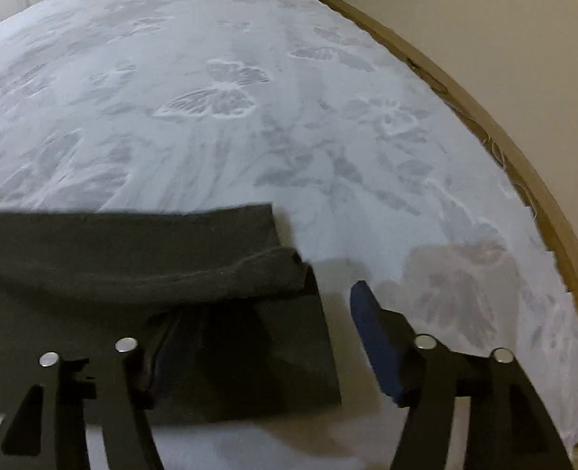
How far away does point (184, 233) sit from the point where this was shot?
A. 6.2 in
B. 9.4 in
A. 6.2 in
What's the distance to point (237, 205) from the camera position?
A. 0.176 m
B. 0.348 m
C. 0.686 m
A. 0.176 m
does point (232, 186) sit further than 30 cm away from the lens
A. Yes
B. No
B. No
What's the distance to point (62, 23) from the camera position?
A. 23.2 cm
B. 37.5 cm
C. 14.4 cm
B. 37.5 cm
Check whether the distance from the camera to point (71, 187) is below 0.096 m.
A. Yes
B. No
B. No
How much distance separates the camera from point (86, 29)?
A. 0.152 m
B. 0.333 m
B. 0.333 m
